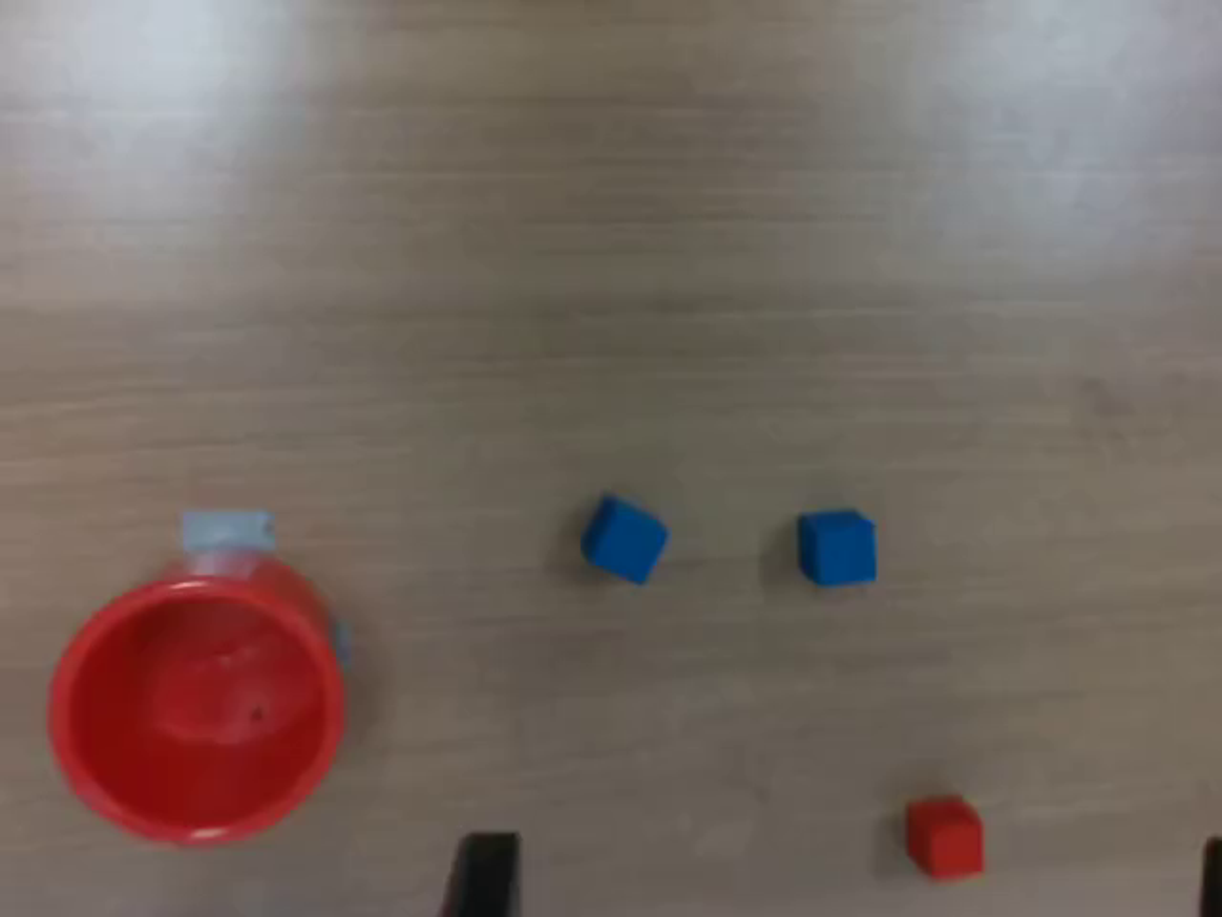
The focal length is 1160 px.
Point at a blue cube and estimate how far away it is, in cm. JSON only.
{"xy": [625, 539], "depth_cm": 46.8}
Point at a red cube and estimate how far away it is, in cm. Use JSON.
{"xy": [944, 826], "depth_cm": 52.1}
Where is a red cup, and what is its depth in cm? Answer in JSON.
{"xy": [197, 692], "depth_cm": 46.6}
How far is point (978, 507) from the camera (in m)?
0.525
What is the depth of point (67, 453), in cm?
44.9
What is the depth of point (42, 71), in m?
0.425
